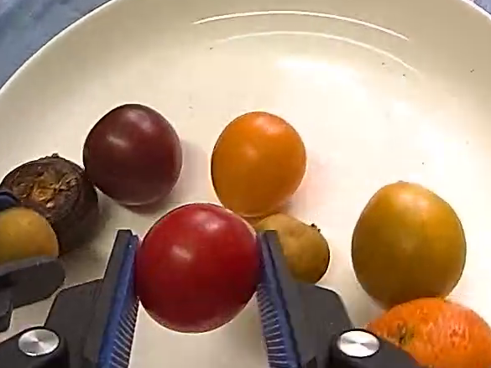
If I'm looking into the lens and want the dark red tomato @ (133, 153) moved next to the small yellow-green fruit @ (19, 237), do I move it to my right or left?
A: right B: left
A
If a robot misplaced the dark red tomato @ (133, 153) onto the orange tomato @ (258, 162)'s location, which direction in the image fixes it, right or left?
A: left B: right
A
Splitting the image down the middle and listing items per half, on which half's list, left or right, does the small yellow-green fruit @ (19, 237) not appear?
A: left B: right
B
